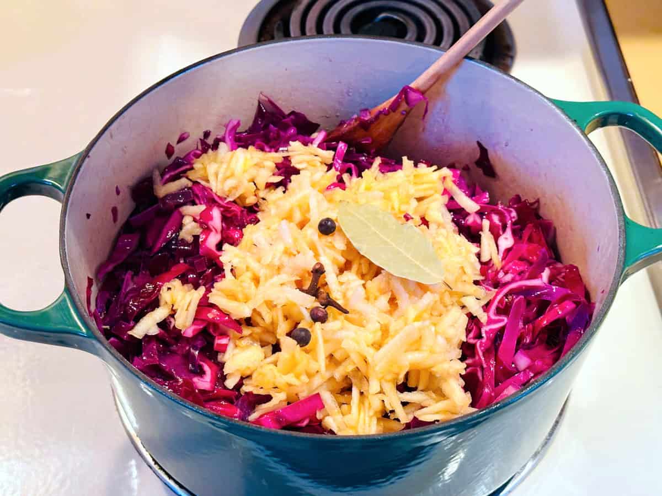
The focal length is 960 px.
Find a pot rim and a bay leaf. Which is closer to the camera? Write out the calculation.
Pot rim: at (330, 439), depth ~ 35.9 cm
Bay leaf: at (390, 242), depth ~ 46.7 cm
Comparison: 35.9 < 46.7
Closer: pot rim
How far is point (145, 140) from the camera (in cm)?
51.5
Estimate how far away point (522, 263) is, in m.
0.504
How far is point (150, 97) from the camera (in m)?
0.499
